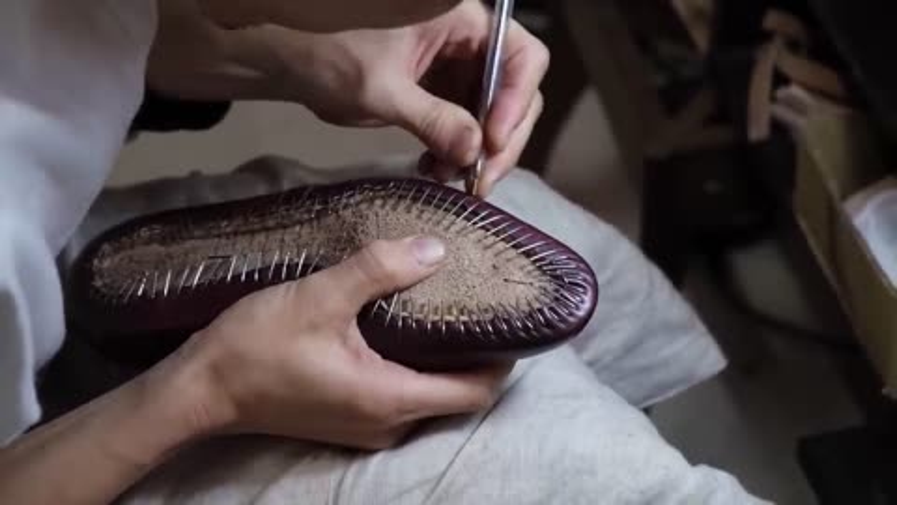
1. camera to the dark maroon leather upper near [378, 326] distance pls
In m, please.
1.103
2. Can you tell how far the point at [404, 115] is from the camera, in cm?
125.6
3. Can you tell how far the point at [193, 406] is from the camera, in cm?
108.4
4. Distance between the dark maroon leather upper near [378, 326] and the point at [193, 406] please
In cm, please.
10.4
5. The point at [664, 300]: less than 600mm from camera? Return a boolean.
False
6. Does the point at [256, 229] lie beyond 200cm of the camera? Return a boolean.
False
